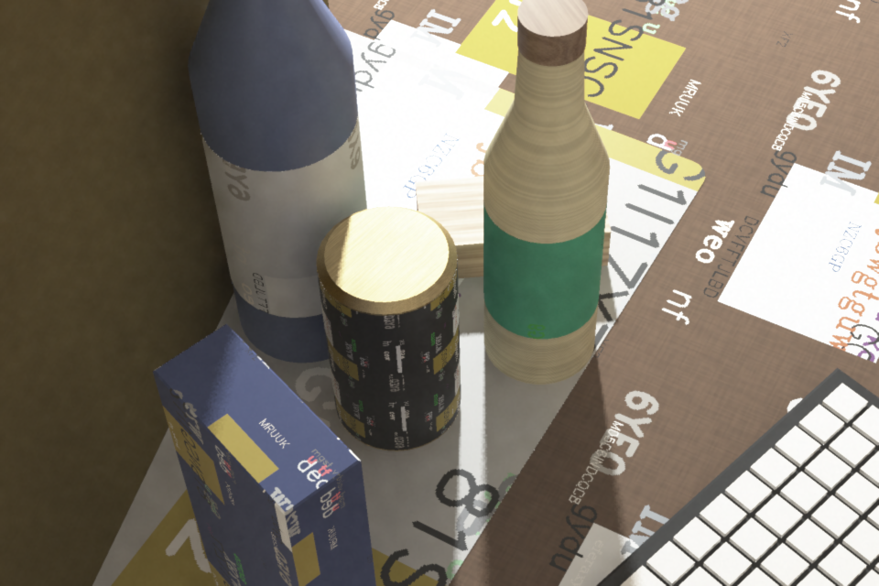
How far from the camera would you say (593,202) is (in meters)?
0.716

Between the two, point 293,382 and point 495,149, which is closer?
point 495,149

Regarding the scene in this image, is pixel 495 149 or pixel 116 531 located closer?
pixel 495 149

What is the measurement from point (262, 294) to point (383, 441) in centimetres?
9.8

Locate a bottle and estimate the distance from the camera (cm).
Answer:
[545, 205], 70.6 cm

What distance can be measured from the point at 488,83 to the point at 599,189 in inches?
10.38

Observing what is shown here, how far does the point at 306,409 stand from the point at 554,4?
0.207m

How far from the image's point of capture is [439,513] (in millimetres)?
768

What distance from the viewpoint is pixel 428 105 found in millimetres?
949

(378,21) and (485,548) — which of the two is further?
(378,21)

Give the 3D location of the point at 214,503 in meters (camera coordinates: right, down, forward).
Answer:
(-0.095, 0.088, 0.646)

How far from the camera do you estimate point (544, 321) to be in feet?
2.535

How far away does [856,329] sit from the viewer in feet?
2.735

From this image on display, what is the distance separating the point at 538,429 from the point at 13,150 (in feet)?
1.078

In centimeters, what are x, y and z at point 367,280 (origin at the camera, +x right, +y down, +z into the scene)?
(-3.3, -0.6, 70.5)

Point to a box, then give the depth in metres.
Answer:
(263, 472), 0.575 metres

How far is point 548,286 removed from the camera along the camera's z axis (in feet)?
2.462

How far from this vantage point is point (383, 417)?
763mm

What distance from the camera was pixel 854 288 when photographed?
0.851 m
